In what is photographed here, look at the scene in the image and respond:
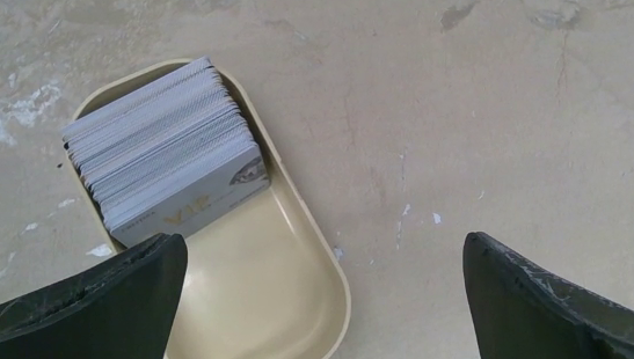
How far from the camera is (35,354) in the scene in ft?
0.26

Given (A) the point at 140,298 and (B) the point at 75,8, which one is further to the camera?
(B) the point at 75,8

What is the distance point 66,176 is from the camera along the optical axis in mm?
309

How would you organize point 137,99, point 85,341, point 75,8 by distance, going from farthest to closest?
point 75,8 → point 137,99 → point 85,341

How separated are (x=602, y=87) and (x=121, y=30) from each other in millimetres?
350

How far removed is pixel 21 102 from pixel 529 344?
32.1 cm

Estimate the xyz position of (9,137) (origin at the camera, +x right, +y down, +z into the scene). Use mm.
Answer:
(-184, -26, 309)

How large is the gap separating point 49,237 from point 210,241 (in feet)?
0.30

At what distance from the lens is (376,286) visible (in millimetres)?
319

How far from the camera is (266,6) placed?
1.129 ft

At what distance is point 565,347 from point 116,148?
9.14 inches

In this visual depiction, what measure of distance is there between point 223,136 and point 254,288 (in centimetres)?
10.0

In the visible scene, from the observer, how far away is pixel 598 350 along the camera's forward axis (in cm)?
7.0

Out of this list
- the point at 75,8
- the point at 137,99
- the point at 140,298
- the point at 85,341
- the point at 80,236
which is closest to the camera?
the point at 85,341

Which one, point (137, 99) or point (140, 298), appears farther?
point (137, 99)

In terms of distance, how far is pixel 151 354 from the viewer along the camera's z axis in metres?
0.13

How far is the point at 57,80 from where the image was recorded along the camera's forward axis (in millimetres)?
318

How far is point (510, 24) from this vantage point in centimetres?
36.6

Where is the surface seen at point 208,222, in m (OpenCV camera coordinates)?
(-0.065, 0.026, 0.305)

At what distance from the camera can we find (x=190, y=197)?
0.891 feet

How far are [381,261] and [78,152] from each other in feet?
0.61

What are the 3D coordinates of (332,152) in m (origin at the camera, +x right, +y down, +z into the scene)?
(0.011, -0.018, 0.331)

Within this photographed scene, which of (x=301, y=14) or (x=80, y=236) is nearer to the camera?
(x=80, y=236)
